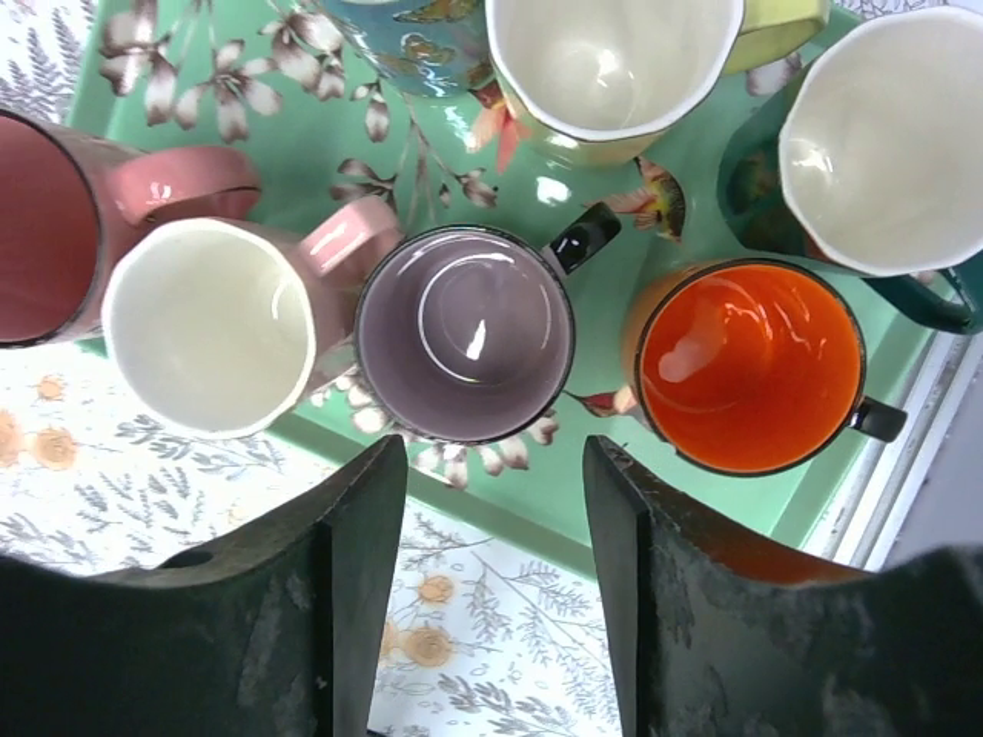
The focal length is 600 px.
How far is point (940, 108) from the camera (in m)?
0.197
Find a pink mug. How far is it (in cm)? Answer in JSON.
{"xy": [231, 313], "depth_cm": 28.8}
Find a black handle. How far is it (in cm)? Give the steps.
Location: (876, 418)
Opposite edges: (855, 411), (901, 429)
Span in the image = √((901 - 855)² + (429 - 411)²) = 49 px
True span ≈ 2.1 cm
Distance from the camera = focal length · true span / span in the image = 600 · 2.1 / 49 = 25.7 cm
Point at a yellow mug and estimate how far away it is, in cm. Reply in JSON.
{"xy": [599, 77], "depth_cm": 29.6}
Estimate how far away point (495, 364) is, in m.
0.317
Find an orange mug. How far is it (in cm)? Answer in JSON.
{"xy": [745, 353], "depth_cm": 31.3}
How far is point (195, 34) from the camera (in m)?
0.313
